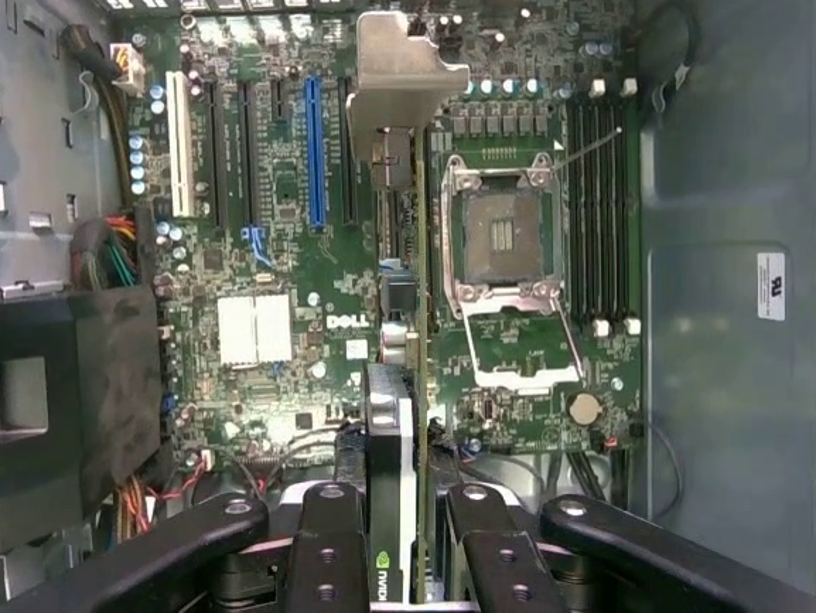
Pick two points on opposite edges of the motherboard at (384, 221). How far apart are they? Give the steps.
Real size ~ 30.2 cm
Edge pixels: (157, 233), (637, 208)
Apparent size = sqrt((637 - 157)**2 + (233 - 208)**2) = 481 px
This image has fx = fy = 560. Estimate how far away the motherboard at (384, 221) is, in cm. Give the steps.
Distance from the camera = focal length * real size / apparent size = 560 * 30.2 / 481 = 35.2 cm
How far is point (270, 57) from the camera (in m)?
0.344
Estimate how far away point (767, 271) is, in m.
0.251
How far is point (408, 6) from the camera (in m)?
0.342
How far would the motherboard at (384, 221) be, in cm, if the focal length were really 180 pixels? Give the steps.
Distance from the camera = focal length * real size / apparent size = 180 * 30.2 / 481 = 11.3 cm
